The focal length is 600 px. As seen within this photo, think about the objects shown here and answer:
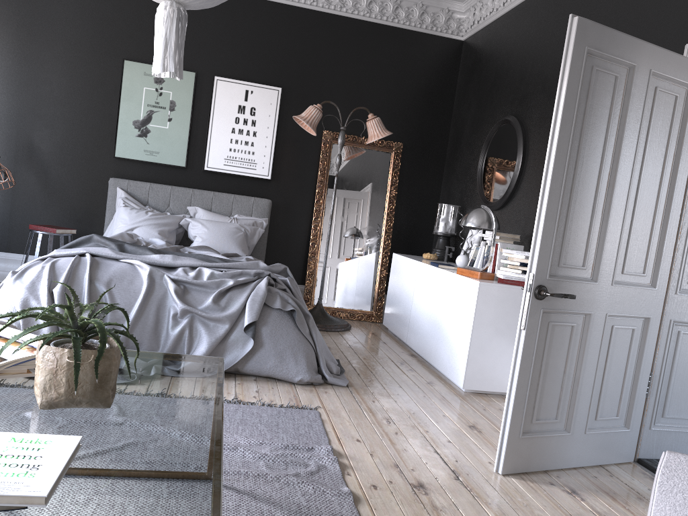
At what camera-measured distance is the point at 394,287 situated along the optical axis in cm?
665

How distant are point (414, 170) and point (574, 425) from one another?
4.52 metres

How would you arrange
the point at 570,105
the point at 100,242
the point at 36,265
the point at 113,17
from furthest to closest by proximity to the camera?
the point at 113,17 → the point at 100,242 → the point at 36,265 → the point at 570,105

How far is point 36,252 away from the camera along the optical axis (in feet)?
19.3

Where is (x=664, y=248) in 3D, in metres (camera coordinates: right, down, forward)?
(1.85, -0.13, 3.44)

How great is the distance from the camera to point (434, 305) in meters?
5.37

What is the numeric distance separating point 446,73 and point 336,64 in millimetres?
1357

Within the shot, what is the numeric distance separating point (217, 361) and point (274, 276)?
2.13m

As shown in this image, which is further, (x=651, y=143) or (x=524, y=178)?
(x=524, y=178)

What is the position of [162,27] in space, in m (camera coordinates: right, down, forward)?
(-0.96, -1.28, 3.15)

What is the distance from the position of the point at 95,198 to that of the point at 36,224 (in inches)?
26.8

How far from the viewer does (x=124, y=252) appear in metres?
4.72

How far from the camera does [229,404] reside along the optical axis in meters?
3.64

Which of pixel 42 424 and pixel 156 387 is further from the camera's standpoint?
pixel 156 387

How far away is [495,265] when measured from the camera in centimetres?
496

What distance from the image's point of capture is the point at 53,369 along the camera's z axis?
172cm

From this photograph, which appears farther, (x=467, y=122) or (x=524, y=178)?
(x=467, y=122)

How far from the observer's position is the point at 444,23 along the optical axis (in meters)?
7.11

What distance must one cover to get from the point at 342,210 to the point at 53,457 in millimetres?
5901

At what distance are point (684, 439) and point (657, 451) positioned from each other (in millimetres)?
201

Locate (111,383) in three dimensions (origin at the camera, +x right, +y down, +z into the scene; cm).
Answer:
(-71, 35, 181)

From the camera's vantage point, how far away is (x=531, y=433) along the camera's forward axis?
321cm

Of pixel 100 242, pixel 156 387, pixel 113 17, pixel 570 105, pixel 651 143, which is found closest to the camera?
pixel 156 387
